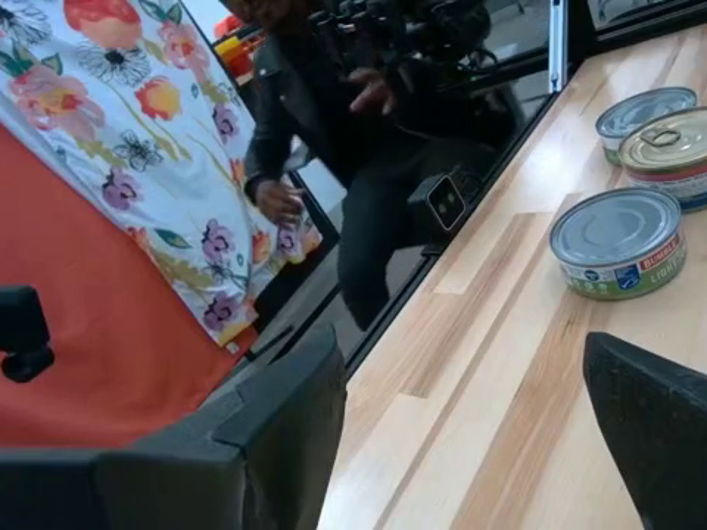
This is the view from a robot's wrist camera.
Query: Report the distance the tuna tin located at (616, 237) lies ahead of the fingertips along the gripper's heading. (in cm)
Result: 18.9 cm
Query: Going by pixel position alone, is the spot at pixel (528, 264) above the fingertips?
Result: yes
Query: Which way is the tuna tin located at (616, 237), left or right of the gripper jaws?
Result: right
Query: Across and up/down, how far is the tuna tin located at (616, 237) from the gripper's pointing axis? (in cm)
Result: right by 10.7 cm; down by 3.2 cm
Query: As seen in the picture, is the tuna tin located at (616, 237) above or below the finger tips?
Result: above
